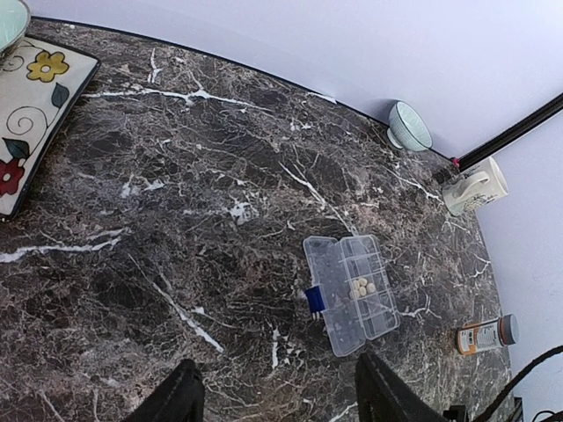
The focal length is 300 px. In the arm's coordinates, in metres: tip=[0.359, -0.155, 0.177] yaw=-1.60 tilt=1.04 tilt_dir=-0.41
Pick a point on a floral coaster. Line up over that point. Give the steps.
Floral coaster: at (46, 75)
Spot straight below the gripper: (171, 364)
Error right in the picture ≈ -0.195 m
Error up in the picture ≈ 0.247 m
Picture right, in the arm's axes = (cos(yaw), sin(yaw)) = (cos(-1.60), sin(-1.60)) = (-0.029, -1.000)
Picture up, in the arm's axes = (-sin(yaw), cos(yaw)) = (1.000, -0.029)
Move = error right * picture right + error up * picture up = -0.195 * (-0.029, -1.000) + 0.247 * (1.000, -0.029) = (0.253, 0.188) m
Target = tip + move = (0.359, -0.155) + (0.253, 0.188) = (0.612, 0.033) m
Length of the move = sqrt(0.253^2 + 0.188^2) = 0.315 m
Lined up to begin with (within 0.02 m)? 0.315 >= 0.02, so no
